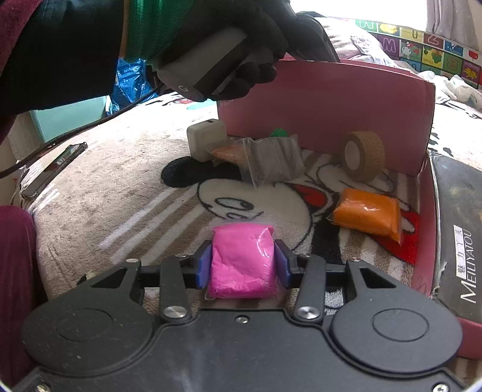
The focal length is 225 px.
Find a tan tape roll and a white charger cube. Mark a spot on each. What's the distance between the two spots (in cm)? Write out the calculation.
Tan tape roll: pixel (364, 155), depth ≈ 17.6 cm
White charger cube: pixel (206, 140), depth ≈ 24.8 cm
Gap in the image plane ≈ 15.1 cm
Depth gap = 24.8 - 17.6 = 7.2 cm
Straight-line distance = √(gap in the image plane² + depth gap²) = √(15.1² + 7.2²) = 16.7 cm
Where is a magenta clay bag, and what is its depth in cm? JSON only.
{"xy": [242, 260], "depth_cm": 11.3}
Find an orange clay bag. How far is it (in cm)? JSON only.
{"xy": [369, 215], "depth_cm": 14.0}
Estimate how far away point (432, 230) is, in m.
0.108
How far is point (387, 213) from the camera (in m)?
0.139
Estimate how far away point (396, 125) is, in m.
0.180
